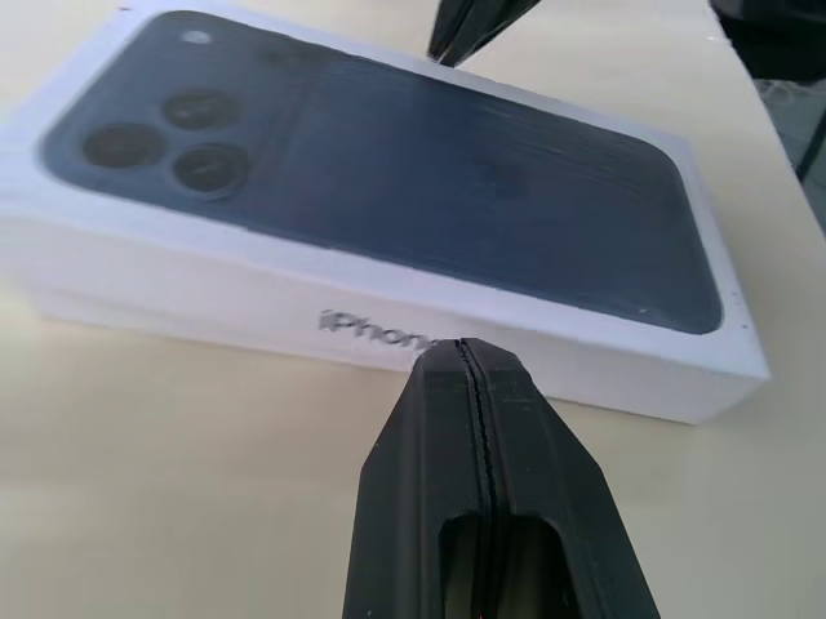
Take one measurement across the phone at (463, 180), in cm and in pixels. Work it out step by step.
Real size ≈ 16.1 cm
Edge pixels: (90, 87), (698, 239)
Apparent size = √((698 − 90)² + (239 − 87)²) = 627 px
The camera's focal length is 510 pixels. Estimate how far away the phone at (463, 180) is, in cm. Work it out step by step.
Depth = focal length × real size / apparent size = 510 × 16.1 / 627 = 13.1 cm
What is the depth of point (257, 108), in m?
0.129
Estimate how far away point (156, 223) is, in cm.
10.4
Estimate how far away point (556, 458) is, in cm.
6.4
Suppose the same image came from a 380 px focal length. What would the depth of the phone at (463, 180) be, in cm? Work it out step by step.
Depth = focal length × real size / apparent size = 380 × 16.1 / 627 = 9.8 cm
